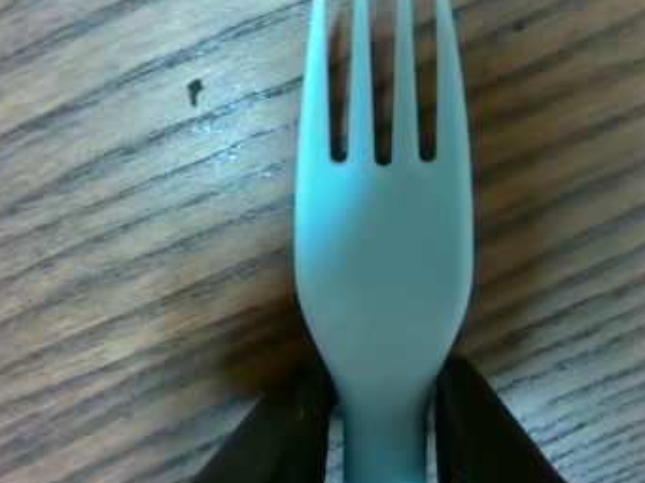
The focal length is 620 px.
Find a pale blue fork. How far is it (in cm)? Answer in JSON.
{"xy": [383, 214], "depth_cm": 8.4}
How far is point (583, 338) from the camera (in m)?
0.096
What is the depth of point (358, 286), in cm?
8.4
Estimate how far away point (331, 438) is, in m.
0.099
